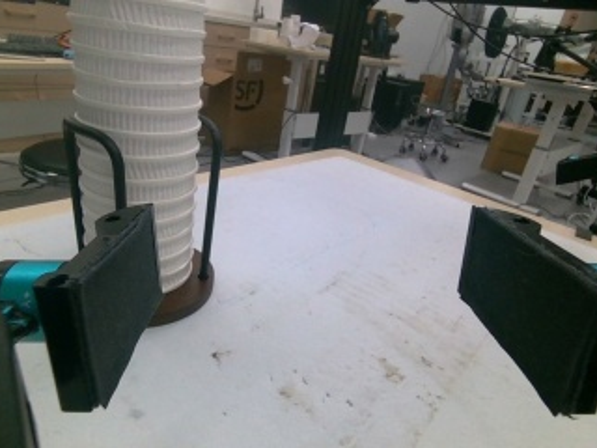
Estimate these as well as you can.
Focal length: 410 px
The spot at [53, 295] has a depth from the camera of 6.2 cm.
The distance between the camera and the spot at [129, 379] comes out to 22.9 cm.
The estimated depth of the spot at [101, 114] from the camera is 22.4 cm.
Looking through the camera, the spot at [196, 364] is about 24.9 cm away.
